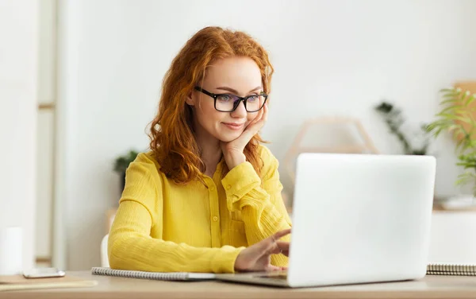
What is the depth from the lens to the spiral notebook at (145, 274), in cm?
191.0
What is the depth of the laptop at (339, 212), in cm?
182.2
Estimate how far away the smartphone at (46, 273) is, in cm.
195.7
